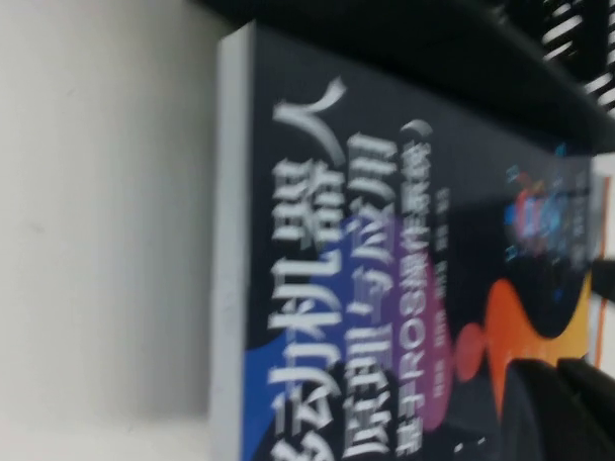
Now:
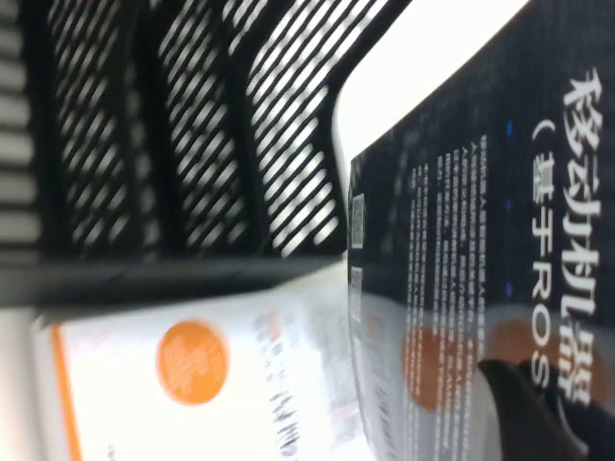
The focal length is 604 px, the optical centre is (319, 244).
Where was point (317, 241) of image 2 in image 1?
out of view
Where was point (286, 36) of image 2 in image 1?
out of view
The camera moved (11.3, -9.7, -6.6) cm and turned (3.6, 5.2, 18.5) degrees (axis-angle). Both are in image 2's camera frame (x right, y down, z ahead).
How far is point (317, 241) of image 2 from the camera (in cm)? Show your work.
In image 1: out of view, so can't triangulate
Depth ≈ 44.4 cm
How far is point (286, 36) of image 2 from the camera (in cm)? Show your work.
In image 1: out of view, so can't triangulate
Depth ≈ 46.5 cm
